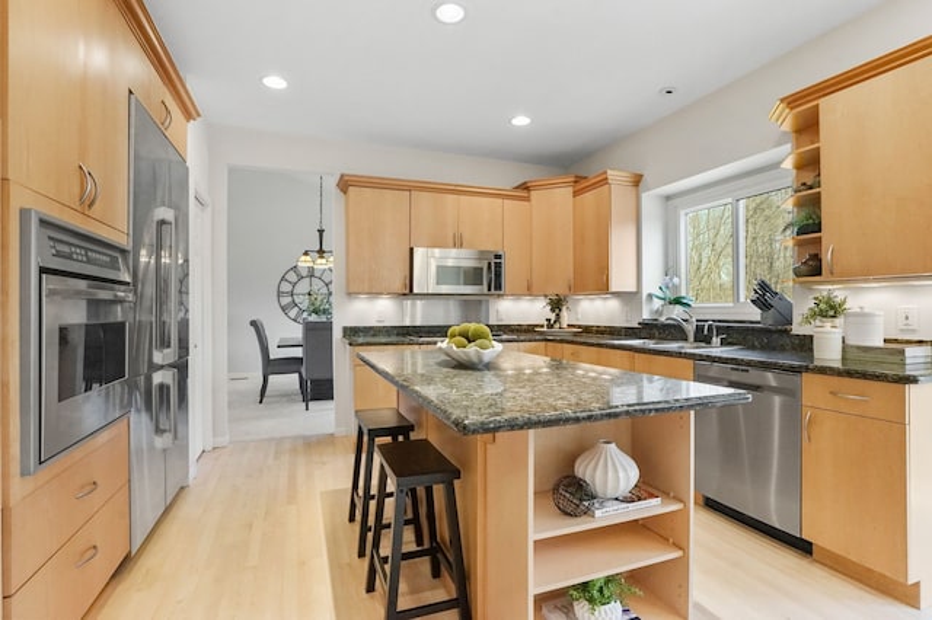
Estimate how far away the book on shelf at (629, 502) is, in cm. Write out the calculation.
Opposite edges: (588, 513), (659, 496)
Real size ≈ 21.0 cm
Apparent size = √((659 − 588)² + (513 − 496)²) = 73 px
Focal length ≈ 480 px
Depth = focal length × real size / apparent size = 480 × 21.0 / 73 = 138.1 cm
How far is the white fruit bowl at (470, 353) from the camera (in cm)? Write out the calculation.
Opposite edges: (437, 346), (502, 350)
Real size ≈ 25.1 cm
Apparent size = √((502 − 437)² + (350 − 346)²) = 65 px
Depth = focal length × real size / apparent size = 480 × 25.1 / 65 = 185.4 cm
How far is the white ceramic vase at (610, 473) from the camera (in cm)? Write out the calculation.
Opposite edges: (584, 451), (629, 495)
Real size ≈ 18.0 cm
Apparent size = √((629 − 584)² + (495 − 451)²) = 63 px
Depth = focal length × real size / apparent size = 480 × 18.0 / 63 = 137.1 cm
